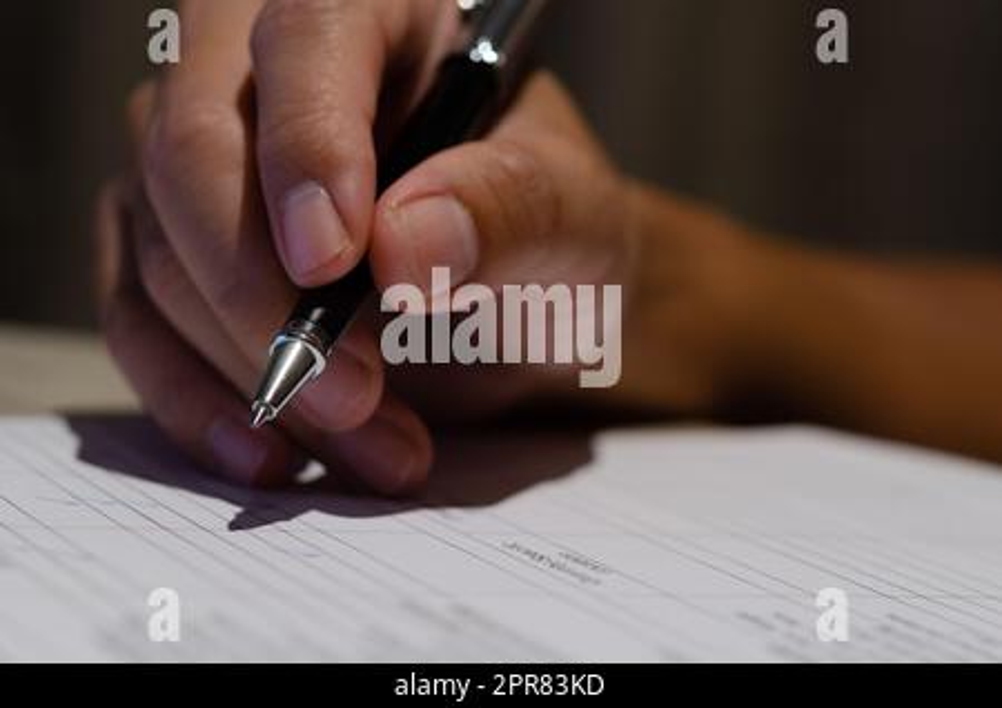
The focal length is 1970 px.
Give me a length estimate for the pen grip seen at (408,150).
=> Roughly 5.6 cm
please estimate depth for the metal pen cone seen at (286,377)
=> Roughly 30.2 cm
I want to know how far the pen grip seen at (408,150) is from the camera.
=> Roughly 33.6 cm
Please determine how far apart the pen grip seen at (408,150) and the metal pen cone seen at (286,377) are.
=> Roughly 5.4 cm
